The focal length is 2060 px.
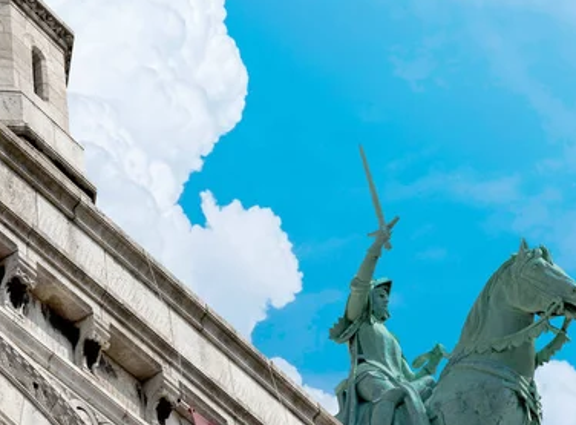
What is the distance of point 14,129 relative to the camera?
2276cm

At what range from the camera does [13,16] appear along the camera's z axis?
24.7 meters

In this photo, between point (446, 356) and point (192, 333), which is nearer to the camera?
point (192, 333)

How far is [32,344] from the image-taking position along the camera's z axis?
16.4m

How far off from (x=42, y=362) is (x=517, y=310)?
13027 mm

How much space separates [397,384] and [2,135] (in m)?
13.6

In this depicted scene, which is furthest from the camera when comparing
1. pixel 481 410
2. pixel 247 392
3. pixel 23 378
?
pixel 481 410

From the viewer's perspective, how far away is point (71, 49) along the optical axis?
25.7m

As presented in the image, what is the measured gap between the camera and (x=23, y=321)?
1651 cm

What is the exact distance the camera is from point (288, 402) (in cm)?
1958

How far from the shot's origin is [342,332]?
31.2 m

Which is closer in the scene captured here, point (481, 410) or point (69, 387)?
point (69, 387)

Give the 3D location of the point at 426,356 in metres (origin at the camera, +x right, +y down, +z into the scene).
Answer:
(2.18, 2.26, 32.45)

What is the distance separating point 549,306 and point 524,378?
110cm

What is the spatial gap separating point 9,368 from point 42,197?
6.49 feet

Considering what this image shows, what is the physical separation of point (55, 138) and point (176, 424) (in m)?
6.31

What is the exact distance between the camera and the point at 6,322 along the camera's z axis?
16230 mm

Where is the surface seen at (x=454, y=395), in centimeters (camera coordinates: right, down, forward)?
(226, 248, 2812)

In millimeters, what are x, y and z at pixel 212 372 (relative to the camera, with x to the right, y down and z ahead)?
(-681, 1430, 18507)

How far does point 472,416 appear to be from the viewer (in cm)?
2769

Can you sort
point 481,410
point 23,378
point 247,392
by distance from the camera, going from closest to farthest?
point 23,378
point 247,392
point 481,410

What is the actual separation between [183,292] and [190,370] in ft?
2.59
